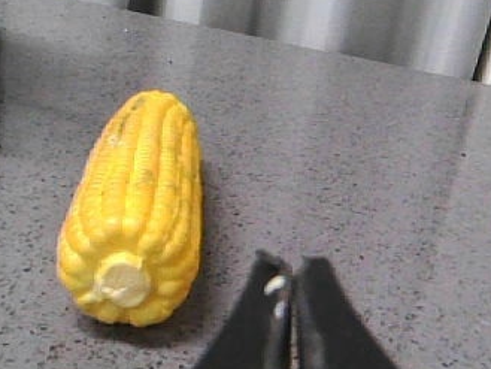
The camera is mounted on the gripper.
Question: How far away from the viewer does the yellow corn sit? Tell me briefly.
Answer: The camera is separated from the yellow corn by 242 millimeters.

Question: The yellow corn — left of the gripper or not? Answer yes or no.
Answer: yes

